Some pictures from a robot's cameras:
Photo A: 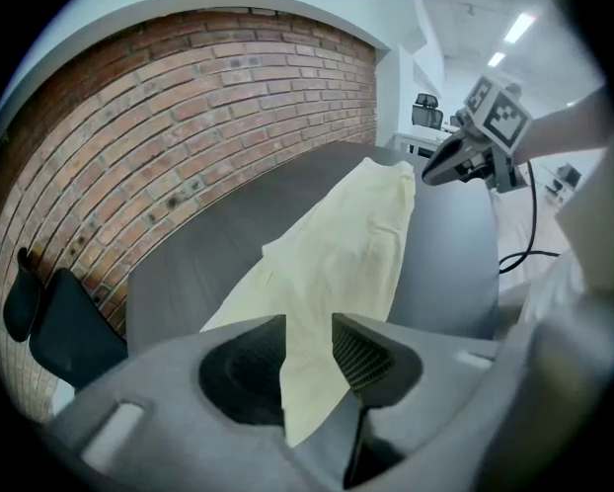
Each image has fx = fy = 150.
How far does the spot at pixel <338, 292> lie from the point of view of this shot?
8.8 inches
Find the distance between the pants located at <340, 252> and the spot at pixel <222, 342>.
9.2 inches
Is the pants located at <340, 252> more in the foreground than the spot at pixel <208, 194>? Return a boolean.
true
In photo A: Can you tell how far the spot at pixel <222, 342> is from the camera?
2.5 inches
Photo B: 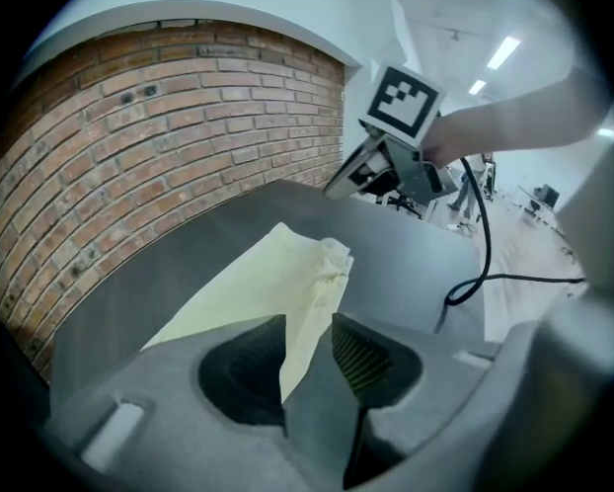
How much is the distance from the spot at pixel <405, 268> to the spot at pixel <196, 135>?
26.7 inches
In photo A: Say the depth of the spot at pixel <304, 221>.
13.3 inches
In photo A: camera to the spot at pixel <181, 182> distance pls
15.1 inches
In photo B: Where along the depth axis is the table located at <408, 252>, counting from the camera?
11.3 inches
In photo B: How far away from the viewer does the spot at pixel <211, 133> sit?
14.9 inches
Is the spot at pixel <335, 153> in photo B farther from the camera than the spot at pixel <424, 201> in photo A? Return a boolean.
true
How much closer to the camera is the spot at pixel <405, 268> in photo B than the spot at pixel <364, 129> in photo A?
26.0 inches
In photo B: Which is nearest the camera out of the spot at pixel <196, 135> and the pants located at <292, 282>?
the pants located at <292, 282>
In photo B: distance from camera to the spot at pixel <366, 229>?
13.9 inches
